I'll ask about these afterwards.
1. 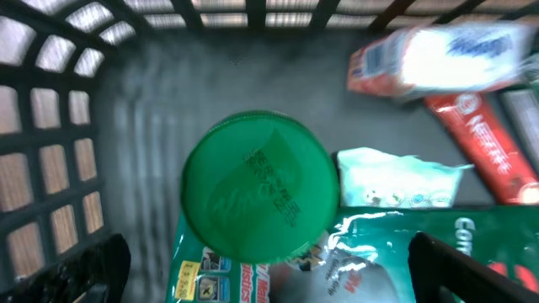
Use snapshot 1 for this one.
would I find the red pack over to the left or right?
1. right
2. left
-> 1.
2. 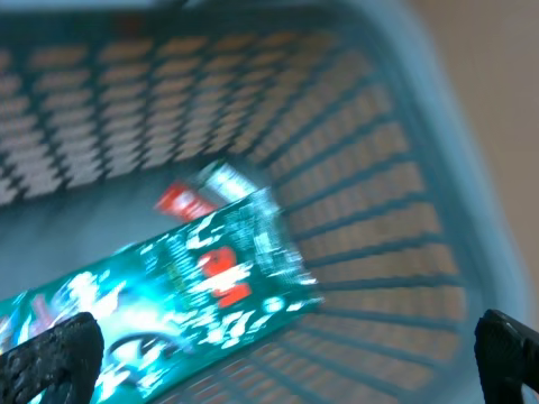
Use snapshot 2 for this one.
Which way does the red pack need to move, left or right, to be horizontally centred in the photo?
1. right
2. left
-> 1.
